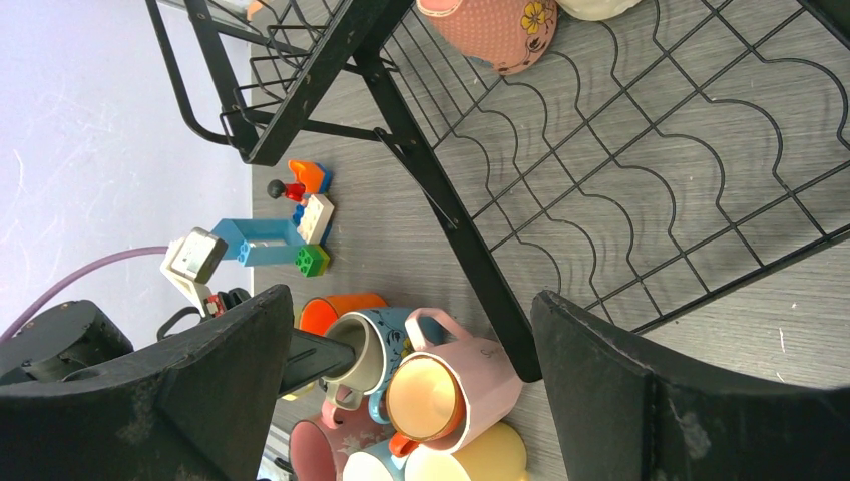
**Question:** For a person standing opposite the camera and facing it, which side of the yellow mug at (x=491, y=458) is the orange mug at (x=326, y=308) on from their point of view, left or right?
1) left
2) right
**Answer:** 2)

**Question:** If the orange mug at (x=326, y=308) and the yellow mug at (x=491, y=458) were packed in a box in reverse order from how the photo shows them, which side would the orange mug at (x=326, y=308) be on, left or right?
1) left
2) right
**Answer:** 2)

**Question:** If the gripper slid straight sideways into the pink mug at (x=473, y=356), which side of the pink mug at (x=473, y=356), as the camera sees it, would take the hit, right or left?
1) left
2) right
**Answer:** 1)

